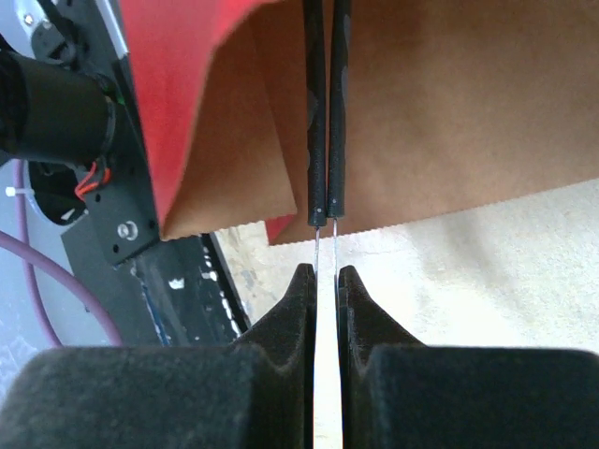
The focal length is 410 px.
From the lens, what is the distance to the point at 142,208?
0.28 metres

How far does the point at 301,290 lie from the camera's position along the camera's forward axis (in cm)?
11.3

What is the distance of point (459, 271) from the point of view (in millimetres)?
189

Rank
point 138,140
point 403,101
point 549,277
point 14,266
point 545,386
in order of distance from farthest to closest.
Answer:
point 14,266, point 138,140, point 403,101, point 549,277, point 545,386

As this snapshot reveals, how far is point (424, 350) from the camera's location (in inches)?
1.31

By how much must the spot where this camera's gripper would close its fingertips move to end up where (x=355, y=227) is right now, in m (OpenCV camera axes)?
(0.019, -0.016, 0.064)

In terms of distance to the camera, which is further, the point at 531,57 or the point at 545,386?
the point at 531,57

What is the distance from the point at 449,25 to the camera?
0.18 m

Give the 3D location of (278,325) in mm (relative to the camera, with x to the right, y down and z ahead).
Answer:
(-4, 22, 90)

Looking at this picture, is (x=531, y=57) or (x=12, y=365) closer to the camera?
(x=531, y=57)

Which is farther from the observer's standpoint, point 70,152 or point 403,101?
point 70,152

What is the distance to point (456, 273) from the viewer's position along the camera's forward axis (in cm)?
19.0

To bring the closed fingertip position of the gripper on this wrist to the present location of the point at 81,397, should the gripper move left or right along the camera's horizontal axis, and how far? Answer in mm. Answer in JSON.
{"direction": "left", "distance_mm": 28}

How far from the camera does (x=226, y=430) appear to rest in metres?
0.03

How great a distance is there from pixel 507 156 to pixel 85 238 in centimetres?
29.6

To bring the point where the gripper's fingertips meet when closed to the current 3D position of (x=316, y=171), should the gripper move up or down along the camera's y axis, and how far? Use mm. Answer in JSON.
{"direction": "up", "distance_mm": 35}

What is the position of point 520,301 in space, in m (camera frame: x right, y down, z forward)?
(0.101, 0.035, 0.175)

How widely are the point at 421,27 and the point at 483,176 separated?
0.08m

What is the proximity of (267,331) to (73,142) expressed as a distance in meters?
0.23

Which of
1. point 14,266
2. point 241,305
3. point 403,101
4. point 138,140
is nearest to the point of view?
point 403,101

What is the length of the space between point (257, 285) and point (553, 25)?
20.1 centimetres

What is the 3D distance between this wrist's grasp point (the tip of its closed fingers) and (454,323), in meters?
0.08

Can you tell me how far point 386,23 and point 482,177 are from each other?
0.09 m

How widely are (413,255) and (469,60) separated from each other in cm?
9.6

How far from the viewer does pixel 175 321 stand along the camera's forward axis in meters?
0.28

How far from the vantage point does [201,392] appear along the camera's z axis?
0.107ft

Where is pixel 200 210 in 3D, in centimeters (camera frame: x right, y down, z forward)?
(-3.7, -0.5, 15.9)
